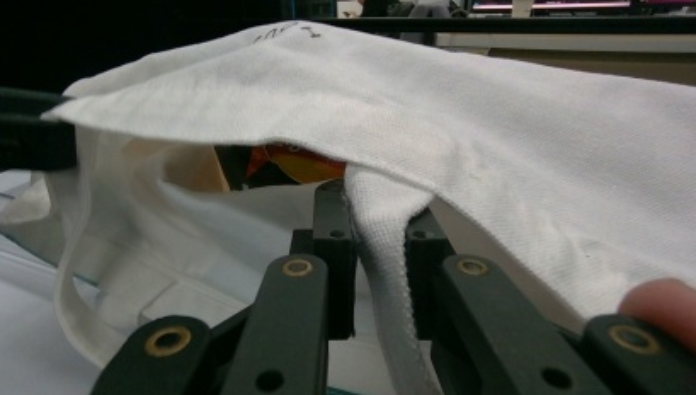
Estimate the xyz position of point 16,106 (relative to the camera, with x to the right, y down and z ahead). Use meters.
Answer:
(-0.142, -0.039, 0.155)

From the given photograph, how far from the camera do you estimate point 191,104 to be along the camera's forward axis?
150mm

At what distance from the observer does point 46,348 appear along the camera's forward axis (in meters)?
0.26

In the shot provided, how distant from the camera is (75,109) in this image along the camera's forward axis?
15.9 cm

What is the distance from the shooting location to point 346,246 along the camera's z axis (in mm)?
81

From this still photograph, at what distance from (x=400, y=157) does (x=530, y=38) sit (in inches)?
57.87

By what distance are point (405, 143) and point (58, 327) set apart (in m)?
0.30

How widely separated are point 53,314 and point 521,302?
34.9 cm

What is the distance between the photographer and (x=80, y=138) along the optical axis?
0.17m

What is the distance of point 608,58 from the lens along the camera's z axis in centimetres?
128.3

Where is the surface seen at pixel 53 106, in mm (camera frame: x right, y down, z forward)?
(-131, -41, 162)

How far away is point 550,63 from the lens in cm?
135.6

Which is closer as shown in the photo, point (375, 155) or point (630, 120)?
point (375, 155)

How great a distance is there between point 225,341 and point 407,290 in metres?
0.04

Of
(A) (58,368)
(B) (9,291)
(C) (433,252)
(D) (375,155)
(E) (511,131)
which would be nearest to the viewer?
(C) (433,252)

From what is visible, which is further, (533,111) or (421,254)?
(533,111)

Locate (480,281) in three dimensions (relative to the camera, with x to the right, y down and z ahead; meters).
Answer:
(0.025, 0.016, 0.069)

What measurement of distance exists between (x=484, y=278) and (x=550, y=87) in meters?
0.14

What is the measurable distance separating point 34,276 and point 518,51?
151.4 cm

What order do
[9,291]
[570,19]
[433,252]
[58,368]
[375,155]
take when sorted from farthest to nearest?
1. [570,19]
2. [9,291]
3. [58,368]
4. [375,155]
5. [433,252]

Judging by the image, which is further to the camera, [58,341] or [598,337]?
[58,341]

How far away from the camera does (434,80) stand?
0.17m

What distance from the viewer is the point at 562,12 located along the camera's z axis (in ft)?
4.94
